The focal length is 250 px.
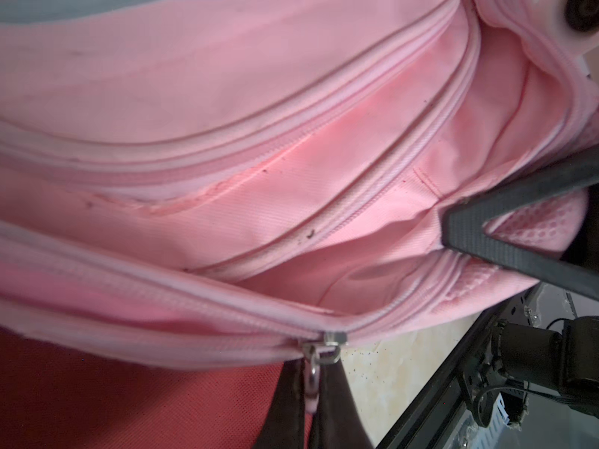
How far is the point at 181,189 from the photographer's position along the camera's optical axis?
7.8 centimetres

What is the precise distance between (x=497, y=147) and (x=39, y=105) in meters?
0.153

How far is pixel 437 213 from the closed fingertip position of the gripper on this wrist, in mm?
73

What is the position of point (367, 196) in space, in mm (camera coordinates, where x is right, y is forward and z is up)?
(24, 86, 9)

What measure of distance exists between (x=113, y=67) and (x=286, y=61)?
0.052m

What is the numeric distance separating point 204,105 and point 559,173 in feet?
0.406

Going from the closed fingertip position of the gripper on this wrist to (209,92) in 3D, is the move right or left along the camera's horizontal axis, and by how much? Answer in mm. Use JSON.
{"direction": "left", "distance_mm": 30}

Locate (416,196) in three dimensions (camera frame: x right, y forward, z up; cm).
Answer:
(4.5, 9.6, 1.0)

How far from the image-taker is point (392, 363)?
0.855 feet

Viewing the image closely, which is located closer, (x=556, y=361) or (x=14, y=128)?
(x=14, y=128)

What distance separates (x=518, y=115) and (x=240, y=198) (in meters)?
0.114

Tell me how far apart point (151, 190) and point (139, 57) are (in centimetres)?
3.7

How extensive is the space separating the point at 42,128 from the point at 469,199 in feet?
0.456

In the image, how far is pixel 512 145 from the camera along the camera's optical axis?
0.095 metres

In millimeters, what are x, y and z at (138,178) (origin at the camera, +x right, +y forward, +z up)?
(-46, 74, 12)

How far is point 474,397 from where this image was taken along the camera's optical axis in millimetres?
298

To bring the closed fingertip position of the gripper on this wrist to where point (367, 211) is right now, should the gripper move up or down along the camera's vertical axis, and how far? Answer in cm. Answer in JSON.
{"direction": "up", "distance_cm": 5.3}

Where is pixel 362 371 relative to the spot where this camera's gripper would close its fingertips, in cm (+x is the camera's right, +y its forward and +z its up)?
(5.7, 14.4, -8.2)

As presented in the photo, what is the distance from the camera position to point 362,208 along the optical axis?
0.087 meters

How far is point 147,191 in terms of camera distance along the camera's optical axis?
0.075 metres

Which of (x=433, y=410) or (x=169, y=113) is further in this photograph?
(x=433, y=410)

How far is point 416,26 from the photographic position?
0.312 feet

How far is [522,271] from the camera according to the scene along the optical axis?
0.329 feet

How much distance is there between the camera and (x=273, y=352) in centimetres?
8.7

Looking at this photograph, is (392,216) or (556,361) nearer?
(392,216)
